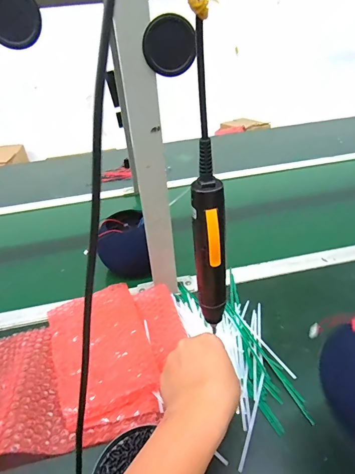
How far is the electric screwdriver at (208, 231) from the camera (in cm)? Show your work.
Edge pixels: (204, 138), (213, 326)
Actual span parallel to the image plane ≈ 19.3 cm
Apparent span = √((213 − 204)² + (326 − 138)²) = 188 px
Focal length ≈ 330 px
Distance = focal length × actual span ÷ apparent span = 330 × 19.3 ÷ 188 = 33.9 cm
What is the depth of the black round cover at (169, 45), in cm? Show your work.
Edge pixels: (169, 13), (169, 77)
Actual span parallel to the image plane ≈ 7.3 cm
Apparent span = 77 − 13 = 64 px
Distance = focal length × actual span ÷ apparent span = 330 × 7.3 ÷ 64 = 37.6 cm
